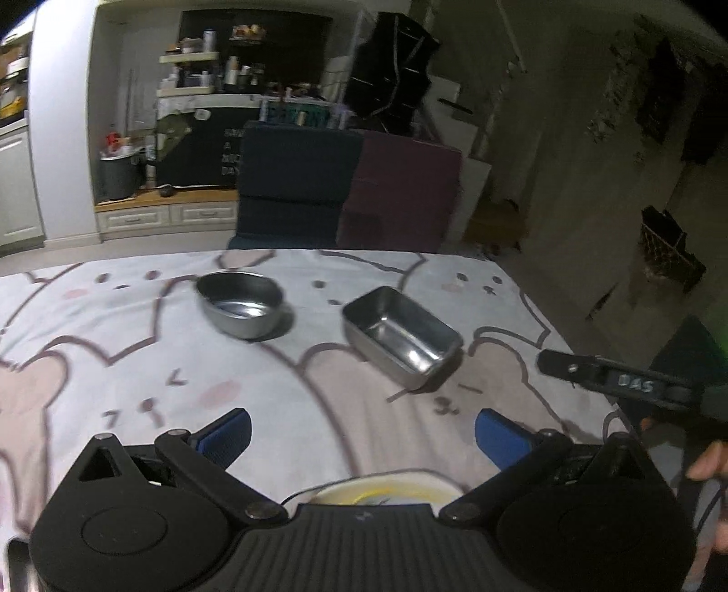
camera-to-spot at x=238, y=377 distance: 0.35 meters.
the spot at x=194, y=157 depth (from camera): 1.60 meters.
the spot at x=523, y=218 camera distance: 2.75 meters.
